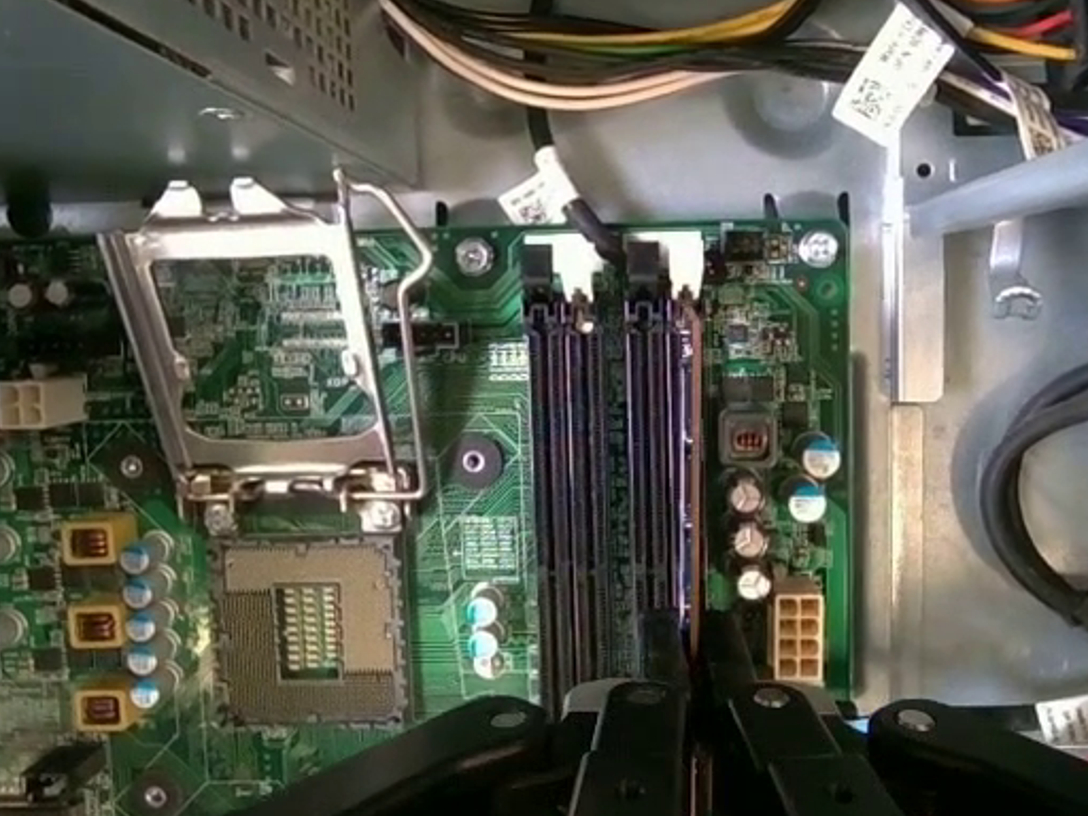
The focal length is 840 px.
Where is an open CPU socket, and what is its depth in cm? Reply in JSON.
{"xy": [309, 630], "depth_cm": 18.3}
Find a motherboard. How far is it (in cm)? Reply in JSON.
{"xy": [451, 400], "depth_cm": 17.9}
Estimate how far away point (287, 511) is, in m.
0.180
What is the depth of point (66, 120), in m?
0.111
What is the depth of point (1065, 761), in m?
0.094
